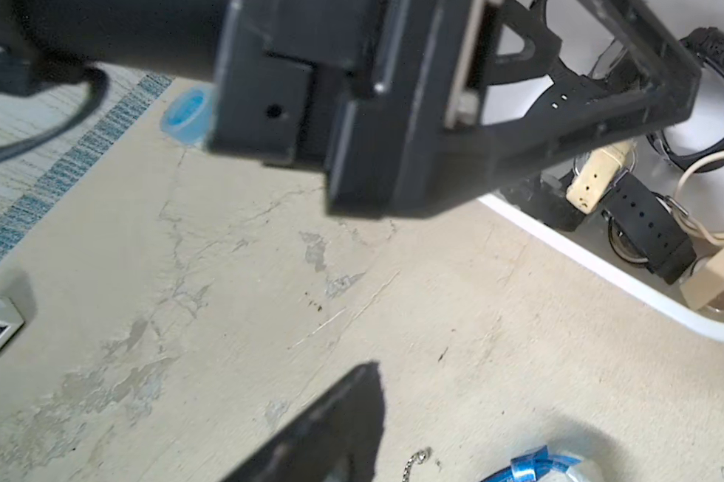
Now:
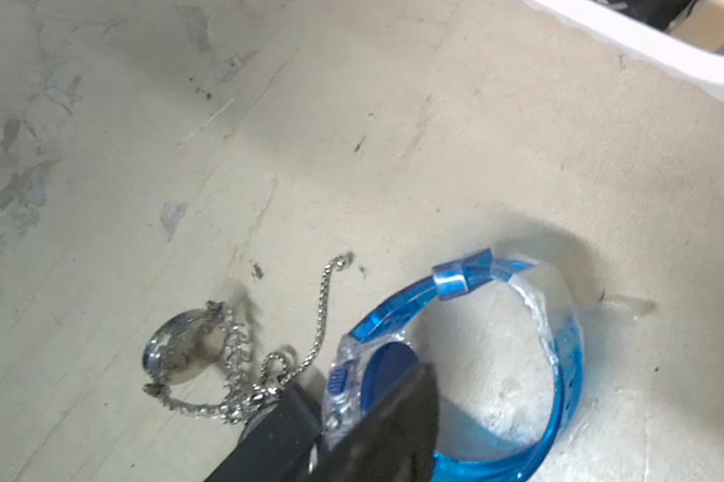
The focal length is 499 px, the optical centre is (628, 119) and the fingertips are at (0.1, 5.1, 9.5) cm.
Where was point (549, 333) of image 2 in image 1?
out of view
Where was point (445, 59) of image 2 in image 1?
[514, 289]
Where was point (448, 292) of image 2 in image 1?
[521, 481]
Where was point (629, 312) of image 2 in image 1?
out of view
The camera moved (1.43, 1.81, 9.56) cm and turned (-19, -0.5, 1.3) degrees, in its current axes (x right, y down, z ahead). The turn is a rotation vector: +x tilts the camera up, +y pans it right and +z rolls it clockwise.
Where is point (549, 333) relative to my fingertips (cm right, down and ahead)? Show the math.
Match in image 1: out of view, so can't triangulate
Estimated depth ≈ 14.9 cm
Right of the camera ≈ -2.4 cm
Down from the camera ≈ 6.0 cm
From the fingertips = (right, down, depth) - fingertips = (-2.4, 6.0, 14.9) - (0.1, 5.1, 9.5) = (-2.5, 0.9, 5.4) cm
Would closing now pinch that exact spot? no
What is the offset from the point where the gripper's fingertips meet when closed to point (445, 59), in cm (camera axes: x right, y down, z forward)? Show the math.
Match in image 1: (514, 289)
Lens distortion: small
With the camera's turn undone = (514, 289) rotated by (19, 0.5, -1.3) degrees = (526, 120)
Disparity in x = 526 - 445 = 81 px
Pixels from centre = 526 - 628 = -102 px
Depth = (focal length · move right - pixels from centre · move ahead) / disparity = (499 · 1.43 - (-102) · 9.56) / 81 = (713.57 - (-975.12)) / 81 = 1688.69 / 81 = 20.8 cm
Right of the camera ≈ -7.7 cm
Down from the camera ≈ -2.3 cm
From the fingertips = (right, down, depth) - fingertips = (-7.7, -2.3, 20.8) - (0.1, 5.1, 9.5) = (-7.8, -7.4, 11.3) cm
Would closing now pinch that exact spot? no
